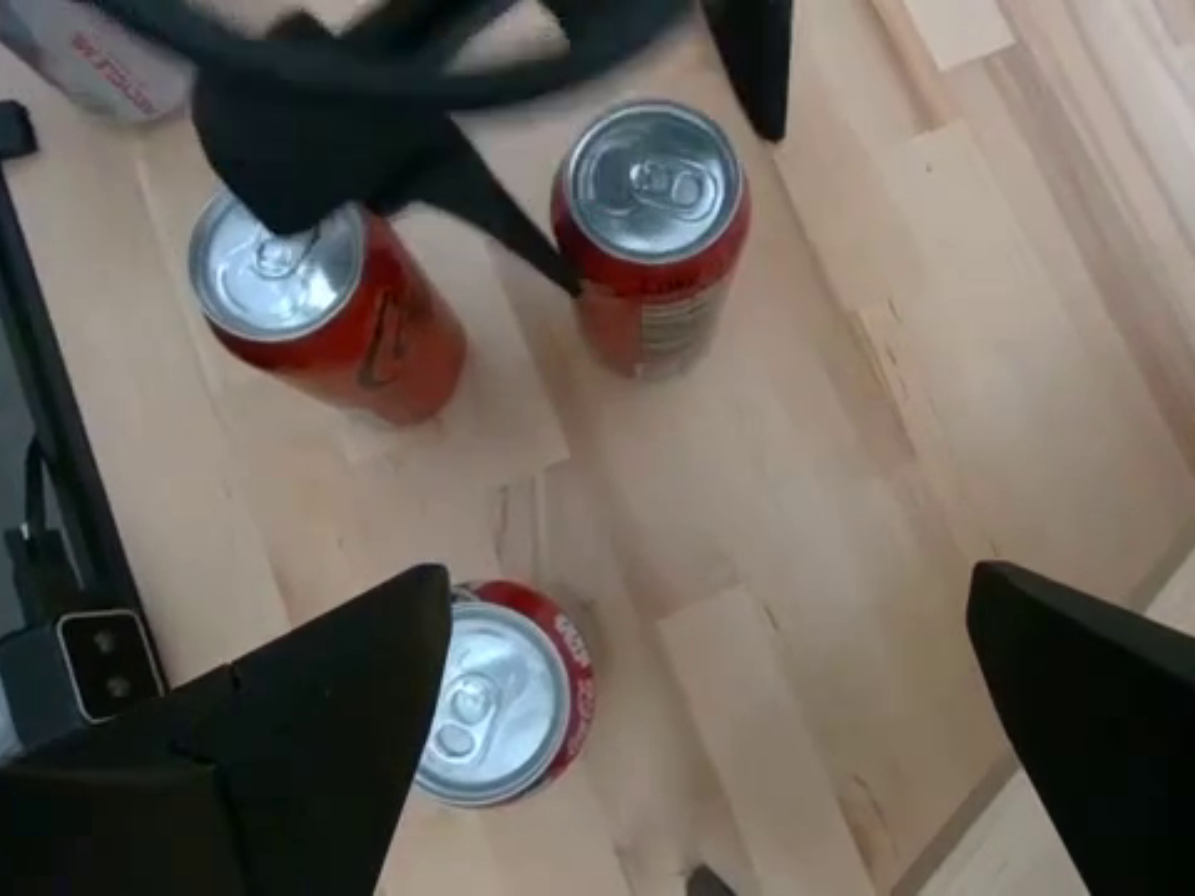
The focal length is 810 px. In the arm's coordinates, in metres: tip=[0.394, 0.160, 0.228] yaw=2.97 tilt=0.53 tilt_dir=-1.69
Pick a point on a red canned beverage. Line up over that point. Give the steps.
Red canned beverage: at (514, 713)
Spot straight below the gripper: (685, 594)
Gap right in the image ≈ -0.049 m
Gap up in the image ≈ -0.032 m
Image right, in the arm's axes = (cos(yaw), sin(yaw)) = (cos(2.97), sin(2.97)) = (-0.985, 0.171)
Image up, in the arm's axes = (-sin(yaw), cos(yaw)) = (-0.171, -0.985)
Move = gap right * image right + gap up * image up = -0.049 * (-0.985, 0.171) + (-0.032) * (-0.171, -0.985) = (0.054, 0.023) m
New position = tip + move = (0.394, 0.160) + (0.054, 0.023) = (0.448, 0.183) m
Distance to move = sqrt(0.054^2 + 0.023^2) = 0.059 m
Lined up before the move (within 0.02 m)? 0.059 >= 0.02, so no
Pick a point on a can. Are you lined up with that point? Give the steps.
Can: at (327, 309)
Spot straight below the gripper: (685, 594)
Gap right in the image ≈ -0.108 m
Gap up in the image ≈ 0.083 m
Image right, in the arm's axes = (cos(yaw), sin(yaw)) = (cos(2.97), sin(2.97)) = (-0.985, 0.171)
Image up, in the arm's axes = (-sin(yaw), cos(yaw)) = (-0.171, -0.985)
Move = gap right * image right + gap up * image up = -0.108 * (-0.985, 0.171) + 0.083 * (-0.171, -0.985) = (0.092, -0.100) m
New position = tip + move = (0.394, 0.160) + (0.092, -0.100) = (0.486, 0.060) m
Distance to move = sqrt(0.092^2 + (-0.100)^2) = 0.136 m
Lined up (within 0.02 m)? 0.136 >= 0.02, so no
